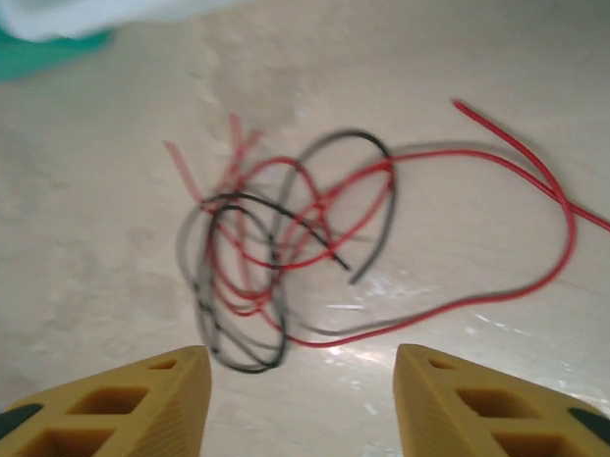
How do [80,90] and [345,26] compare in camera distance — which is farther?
[80,90]

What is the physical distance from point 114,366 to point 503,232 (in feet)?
1.231

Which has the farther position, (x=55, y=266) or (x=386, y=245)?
(x=55, y=266)

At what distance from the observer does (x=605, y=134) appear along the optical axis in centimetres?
17.7

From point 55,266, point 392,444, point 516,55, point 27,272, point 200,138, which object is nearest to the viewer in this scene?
point 516,55

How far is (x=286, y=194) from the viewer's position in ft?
0.864

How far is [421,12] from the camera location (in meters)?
0.207

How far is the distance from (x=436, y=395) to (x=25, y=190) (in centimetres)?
49.5

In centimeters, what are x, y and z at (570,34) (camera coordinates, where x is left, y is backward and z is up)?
(-12.3, -17.8, 9.0)

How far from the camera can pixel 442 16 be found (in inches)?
7.97

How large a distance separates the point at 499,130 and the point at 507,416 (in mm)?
162

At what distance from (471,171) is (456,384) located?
159 millimetres

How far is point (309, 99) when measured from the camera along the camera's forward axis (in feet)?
0.804

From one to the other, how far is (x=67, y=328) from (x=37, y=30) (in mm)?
331

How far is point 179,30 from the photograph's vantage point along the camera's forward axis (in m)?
0.288

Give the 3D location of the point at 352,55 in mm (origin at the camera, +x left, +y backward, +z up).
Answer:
(-28, -228, 103)

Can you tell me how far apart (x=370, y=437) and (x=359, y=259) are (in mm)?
121

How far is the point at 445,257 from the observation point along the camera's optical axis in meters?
0.219

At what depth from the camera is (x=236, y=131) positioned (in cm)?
27.6

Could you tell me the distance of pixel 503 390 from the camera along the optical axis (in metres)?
0.072

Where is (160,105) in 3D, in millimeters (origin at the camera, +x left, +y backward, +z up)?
(116, -308, 99)

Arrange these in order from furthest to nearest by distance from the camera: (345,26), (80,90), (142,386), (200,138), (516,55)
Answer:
(80,90), (200,138), (345,26), (516,55), (142,386)

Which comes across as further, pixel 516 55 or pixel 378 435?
pixel 378 435
